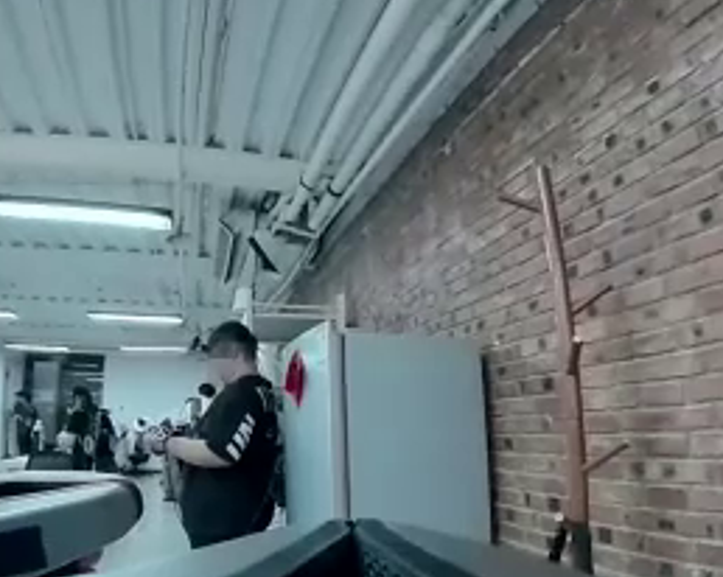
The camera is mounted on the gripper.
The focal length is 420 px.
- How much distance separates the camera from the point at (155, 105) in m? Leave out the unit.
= 2.19
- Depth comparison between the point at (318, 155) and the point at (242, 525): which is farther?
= point at (318, 155)
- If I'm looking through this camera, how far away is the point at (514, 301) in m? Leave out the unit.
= 1.31
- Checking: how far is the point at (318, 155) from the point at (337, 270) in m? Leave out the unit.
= 1.13
